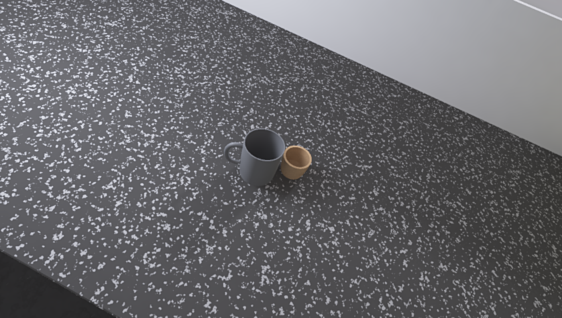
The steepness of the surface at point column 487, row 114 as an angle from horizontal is 90°.
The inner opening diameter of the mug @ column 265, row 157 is 0.086 m.
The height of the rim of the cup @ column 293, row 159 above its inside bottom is 0.047 m.
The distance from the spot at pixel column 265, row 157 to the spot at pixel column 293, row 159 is 0.072 m.
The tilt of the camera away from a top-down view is 39°.
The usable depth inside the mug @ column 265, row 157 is 0.101 m.
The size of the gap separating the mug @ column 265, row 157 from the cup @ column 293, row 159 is 0.011 m.
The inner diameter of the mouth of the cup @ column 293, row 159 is 0.060 m.
